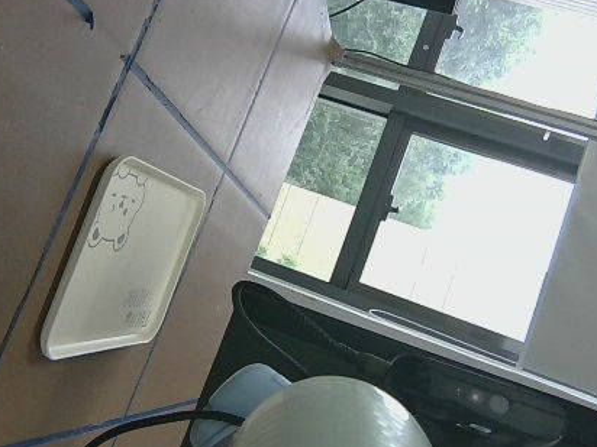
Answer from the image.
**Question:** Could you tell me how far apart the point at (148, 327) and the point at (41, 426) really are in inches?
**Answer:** Just about 9.0 inches.

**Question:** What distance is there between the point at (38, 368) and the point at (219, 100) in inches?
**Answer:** Roughly 16.4 inches in a straight line.

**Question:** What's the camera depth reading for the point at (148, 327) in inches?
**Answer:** About 36.8 inches from the camera.

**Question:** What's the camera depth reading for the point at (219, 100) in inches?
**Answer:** Roughly 35.6 inches.

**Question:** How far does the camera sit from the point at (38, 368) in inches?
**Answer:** 26.7 inches, roughly.

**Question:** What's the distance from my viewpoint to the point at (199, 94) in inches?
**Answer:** Depth: 32.8 inches.

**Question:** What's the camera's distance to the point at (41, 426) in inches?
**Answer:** 28.8 inches from the camera.

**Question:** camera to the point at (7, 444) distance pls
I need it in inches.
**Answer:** 26.6 inches.

